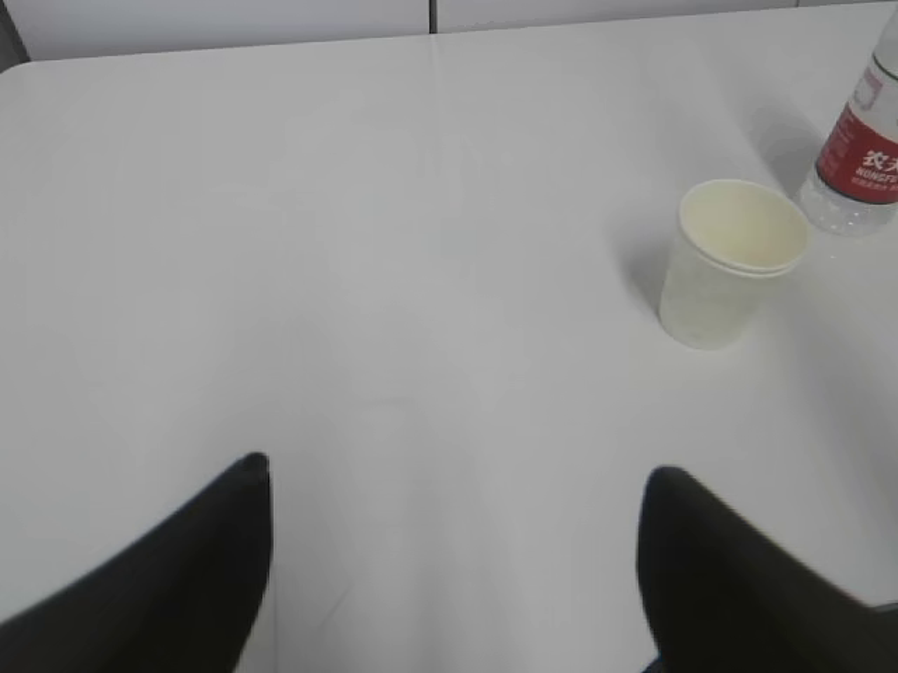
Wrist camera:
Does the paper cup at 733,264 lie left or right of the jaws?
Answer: right
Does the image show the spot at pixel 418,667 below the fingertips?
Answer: yes
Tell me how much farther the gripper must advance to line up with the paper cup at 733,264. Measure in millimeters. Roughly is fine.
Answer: 252 millimeters
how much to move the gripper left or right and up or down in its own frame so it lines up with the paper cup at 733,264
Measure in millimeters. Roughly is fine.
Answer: 146 millimeters right; 34 millimeters down
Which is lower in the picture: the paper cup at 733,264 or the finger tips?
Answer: the finger tips
